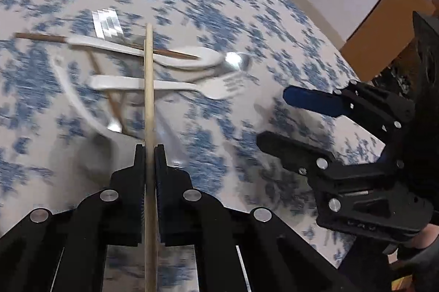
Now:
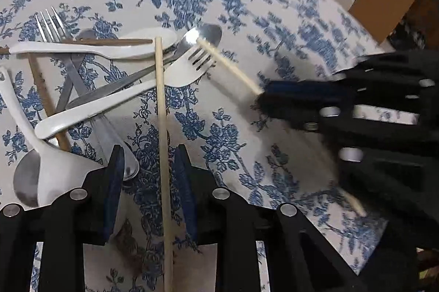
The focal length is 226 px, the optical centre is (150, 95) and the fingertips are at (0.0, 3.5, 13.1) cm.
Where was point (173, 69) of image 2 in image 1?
[214, 84]
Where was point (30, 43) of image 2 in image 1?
[87, 37]
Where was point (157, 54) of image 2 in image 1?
[202, 69]
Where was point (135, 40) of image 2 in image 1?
[184, 54]
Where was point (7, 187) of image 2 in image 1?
[62, 168]
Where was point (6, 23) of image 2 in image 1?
[53, 12]
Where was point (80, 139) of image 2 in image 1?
[139, 130]
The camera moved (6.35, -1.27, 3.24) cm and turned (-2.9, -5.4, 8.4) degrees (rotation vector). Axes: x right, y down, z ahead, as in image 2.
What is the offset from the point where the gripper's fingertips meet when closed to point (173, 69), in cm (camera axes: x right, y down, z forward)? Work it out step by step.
Match in image 1: (214, 84)
Lens distortion: small
Corrected for the turn = (214, 84) rotated by (2.9, 5.4, -8.4) degrees = (235, 61)
Disparity in x = 235 - 173 = 62 px
Pixels from centre = 235 - 150 = 85 px
Depth = (focal length * move right - pixels from centre * move ahead) / disparity = (226 * 6.35 - 85 * 3.24) / 62 = (1435.1 - 275.4) / 62 = 1159.7 / 62 = 18.7 cm
Right of the camera = (x - centre x) * depth / focal length = (173 - 150) * 18.7 / 226 = 1.9 cm
Down from the camera = (y - centre y) * depth / focal length = (69 - 95) * 18.7 / 226 = -2.2 cm
From the fingertips = (right, down, depth) - fingertips = (1.9, -2.2, 18.7) - (0.0, 3.5, 13.1) = (1.9, -5.7, 5.6) cm
Between the fingers? no
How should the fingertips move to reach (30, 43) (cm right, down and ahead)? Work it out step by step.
Match in image 1: (87, 37)
Lens distortion: too large to triangulate
Depth: about 18.8 cm
Right of the camera: about -11.3 cm
Down from the camera: about -4.9 cm
From the fingertips = (right, down, depth) - fingertips = (-11.3, -4.9, 18.8) - (0.0, 3.5, 13.1) = (-11.3, -8.4, 5.7) cm
Between the fingers? no
